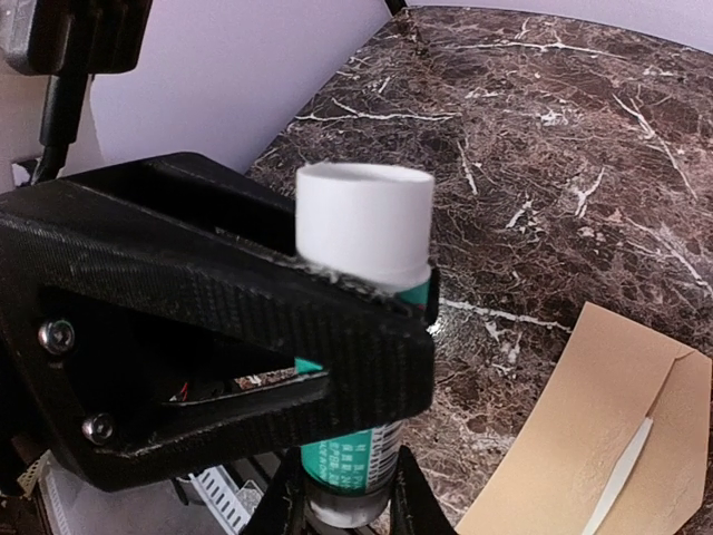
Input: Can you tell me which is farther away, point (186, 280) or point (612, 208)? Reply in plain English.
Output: point (612, 208)
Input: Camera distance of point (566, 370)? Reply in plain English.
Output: I'd say 265mm.
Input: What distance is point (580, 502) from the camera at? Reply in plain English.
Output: 208mm.
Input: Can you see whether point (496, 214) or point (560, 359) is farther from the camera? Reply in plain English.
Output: It's point (496, 214).
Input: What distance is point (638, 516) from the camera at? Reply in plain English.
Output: The camera is 179mm from point (638, 516).
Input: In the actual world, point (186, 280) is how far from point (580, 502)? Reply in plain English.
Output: Looks like 303mm.
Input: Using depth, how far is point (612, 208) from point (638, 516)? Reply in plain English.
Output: It's about 272mm.
